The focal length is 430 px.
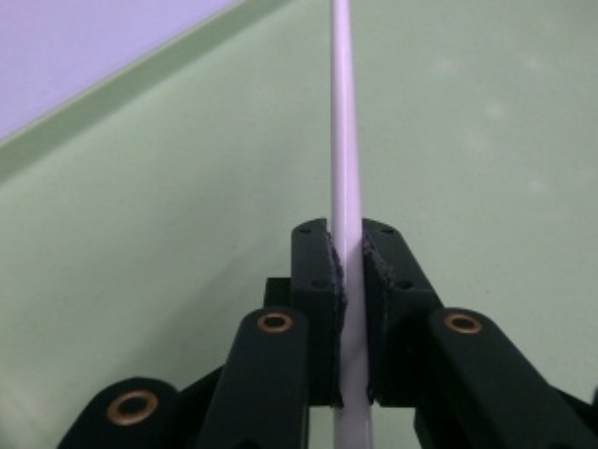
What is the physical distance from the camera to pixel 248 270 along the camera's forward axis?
0.504 ft

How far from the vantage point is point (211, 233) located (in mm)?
159

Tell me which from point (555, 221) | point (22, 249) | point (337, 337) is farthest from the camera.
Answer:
point (555, 221)

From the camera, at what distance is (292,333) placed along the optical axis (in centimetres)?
6.6

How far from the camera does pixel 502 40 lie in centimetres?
22.8

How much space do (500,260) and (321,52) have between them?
0.128 meters

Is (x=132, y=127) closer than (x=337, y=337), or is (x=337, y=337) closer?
(x=337, y=337)

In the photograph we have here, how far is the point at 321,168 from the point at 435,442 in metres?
0.127

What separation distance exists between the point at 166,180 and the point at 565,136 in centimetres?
18.2

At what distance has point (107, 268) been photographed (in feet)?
0.488

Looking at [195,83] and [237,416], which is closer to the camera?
[237,416]

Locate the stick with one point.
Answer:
[345,140]

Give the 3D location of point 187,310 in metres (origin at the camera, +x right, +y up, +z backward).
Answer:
(-0.038, -0.029, -0.145)

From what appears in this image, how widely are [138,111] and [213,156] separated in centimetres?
3.9

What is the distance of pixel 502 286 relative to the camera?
16.0 centimetres

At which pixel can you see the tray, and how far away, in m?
(85, 249), 0.151 m

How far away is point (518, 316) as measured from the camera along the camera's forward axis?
0.509ft

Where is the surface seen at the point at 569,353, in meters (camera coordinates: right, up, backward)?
(0.097, -0.046, -0.150)

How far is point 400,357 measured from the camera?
7.3cm
